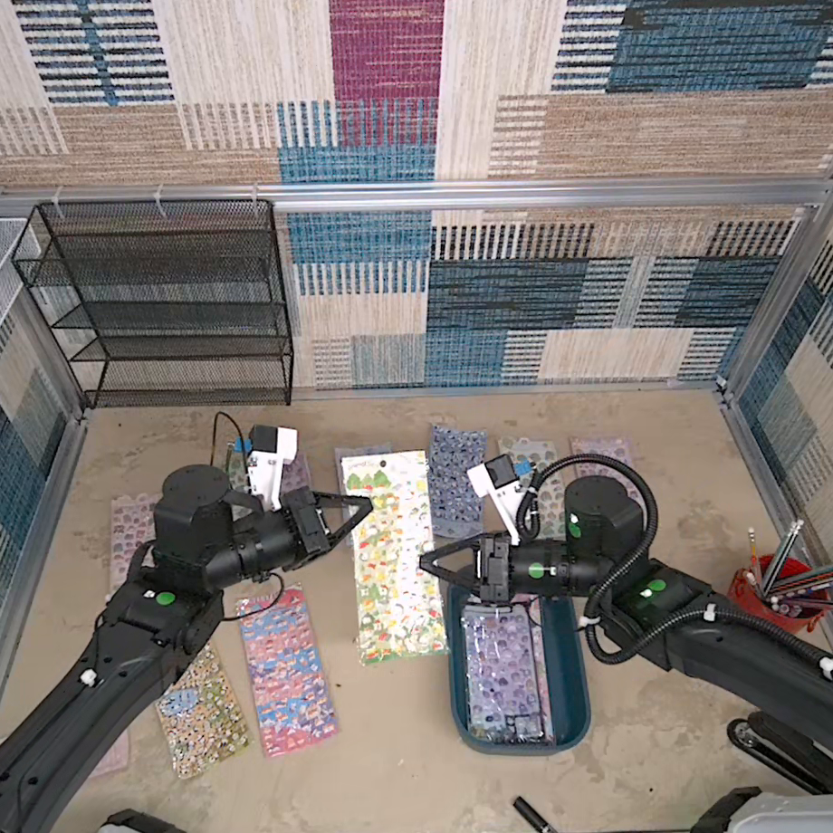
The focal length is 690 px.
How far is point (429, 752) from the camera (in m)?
0.844
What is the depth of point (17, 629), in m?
0.971
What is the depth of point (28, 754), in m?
0.455
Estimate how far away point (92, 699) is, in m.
0.496
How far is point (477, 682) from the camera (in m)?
0.893
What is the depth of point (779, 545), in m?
0.877
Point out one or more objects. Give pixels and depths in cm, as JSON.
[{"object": "red pencil cup", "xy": [801, 590], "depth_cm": 87.0}, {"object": "black wire mesh shelf", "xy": [148, 301], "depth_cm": 112.0}]
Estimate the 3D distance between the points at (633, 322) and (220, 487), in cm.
85.4
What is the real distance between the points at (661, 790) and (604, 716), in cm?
10.0
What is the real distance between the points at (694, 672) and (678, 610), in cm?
5.1
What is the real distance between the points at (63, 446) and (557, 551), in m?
0.921
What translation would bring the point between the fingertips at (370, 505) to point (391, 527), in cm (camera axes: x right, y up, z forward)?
2.2, -2.5, 1.4
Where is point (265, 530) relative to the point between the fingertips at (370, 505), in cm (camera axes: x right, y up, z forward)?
-9.9, -1.8, -7.6
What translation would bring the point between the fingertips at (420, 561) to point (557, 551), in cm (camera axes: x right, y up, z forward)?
13.2, 1.9, -6.2
